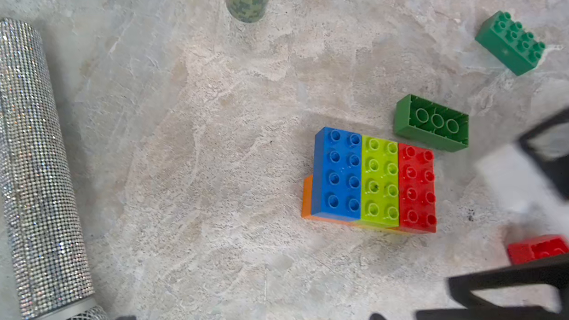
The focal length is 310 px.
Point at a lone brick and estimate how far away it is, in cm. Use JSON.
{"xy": [509, 43], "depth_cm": 32.9}
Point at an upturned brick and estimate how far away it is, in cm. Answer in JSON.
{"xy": [433, 123], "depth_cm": 28.8}
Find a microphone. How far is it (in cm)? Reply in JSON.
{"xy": [36, 166], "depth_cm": 19.0}
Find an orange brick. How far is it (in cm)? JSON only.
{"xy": [307, 197], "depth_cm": 24.8}
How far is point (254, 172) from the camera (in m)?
0.254
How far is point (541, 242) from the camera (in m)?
0.267
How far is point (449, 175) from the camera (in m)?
0.293
